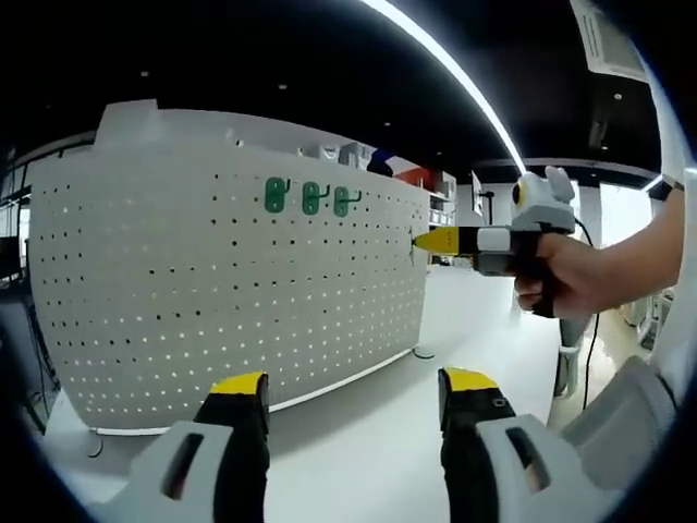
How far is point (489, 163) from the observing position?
4117 mm

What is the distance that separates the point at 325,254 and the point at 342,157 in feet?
9.00

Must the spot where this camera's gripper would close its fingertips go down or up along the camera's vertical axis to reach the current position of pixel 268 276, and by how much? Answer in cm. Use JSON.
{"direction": "up", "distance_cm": 3.8}

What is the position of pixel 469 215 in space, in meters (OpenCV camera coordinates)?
(2.885, -1.238, 4.997)

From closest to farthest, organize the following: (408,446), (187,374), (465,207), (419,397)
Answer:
(187,374) < (408,446) < (419,397) < (465,207)

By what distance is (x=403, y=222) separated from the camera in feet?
1.41

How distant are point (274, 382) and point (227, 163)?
0.989ft

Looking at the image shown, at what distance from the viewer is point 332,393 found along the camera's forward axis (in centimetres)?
35.5

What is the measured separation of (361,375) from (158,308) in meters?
0.36

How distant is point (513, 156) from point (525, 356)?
4.32 m

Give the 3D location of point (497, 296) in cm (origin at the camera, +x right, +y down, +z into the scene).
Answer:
(72.8, 15.4, 98.0)

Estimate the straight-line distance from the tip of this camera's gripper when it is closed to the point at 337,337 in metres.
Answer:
0.24

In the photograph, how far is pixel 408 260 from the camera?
0.46 metres

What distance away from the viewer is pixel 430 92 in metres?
2.23

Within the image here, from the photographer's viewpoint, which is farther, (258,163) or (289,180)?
(289,180)

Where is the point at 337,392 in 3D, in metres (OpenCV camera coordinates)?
(-0.025, 0.221, 0.360)

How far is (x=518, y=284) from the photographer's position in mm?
199

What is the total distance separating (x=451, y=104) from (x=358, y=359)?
3.47 m

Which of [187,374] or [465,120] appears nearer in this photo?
[187,374]

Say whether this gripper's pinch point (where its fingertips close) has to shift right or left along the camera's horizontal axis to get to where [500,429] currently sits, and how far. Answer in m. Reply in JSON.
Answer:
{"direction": "right", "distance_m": 0.052}

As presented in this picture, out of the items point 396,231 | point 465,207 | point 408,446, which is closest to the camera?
point 408,446

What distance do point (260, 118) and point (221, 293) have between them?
3032mm

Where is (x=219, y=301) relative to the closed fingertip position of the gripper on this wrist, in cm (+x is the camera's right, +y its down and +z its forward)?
(-15.3, -0.9, 11.3)

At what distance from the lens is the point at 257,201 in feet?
0.83

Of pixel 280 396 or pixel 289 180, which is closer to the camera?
pixel 289 180

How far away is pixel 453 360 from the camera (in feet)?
1.51

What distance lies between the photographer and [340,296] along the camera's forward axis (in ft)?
1.16
